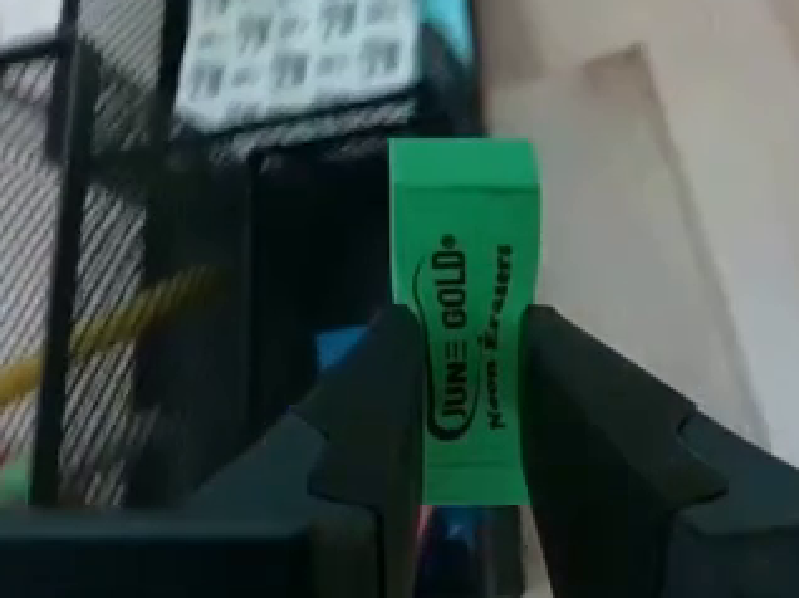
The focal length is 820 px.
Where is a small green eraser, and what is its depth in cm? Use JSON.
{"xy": [463, 179], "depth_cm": 9.4}
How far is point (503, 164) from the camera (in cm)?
9.5
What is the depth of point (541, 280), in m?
0.196
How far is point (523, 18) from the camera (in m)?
0.223
